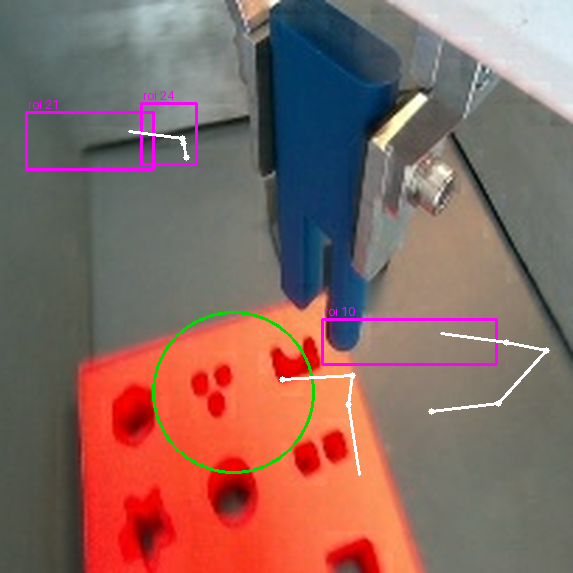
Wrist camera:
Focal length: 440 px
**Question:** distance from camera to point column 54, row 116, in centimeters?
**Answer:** Roughly 53.1 cm from the viewpoint.

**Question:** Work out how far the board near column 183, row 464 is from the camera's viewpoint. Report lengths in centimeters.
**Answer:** 34.7 cm, roughly.

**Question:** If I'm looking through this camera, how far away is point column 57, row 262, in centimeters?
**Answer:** Its depth is about 44.3 cm.

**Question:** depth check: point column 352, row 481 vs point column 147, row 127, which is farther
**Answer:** The more distant is point column 147, row 127.

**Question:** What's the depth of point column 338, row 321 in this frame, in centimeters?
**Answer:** The depth is 16.6 cm.

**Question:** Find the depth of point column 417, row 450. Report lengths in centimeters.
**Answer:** Close to 41.9 cm.

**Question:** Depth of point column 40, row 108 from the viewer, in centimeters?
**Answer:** 51.6 cm or so.

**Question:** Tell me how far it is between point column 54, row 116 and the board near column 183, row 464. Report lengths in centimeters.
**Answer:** 37.4 cm

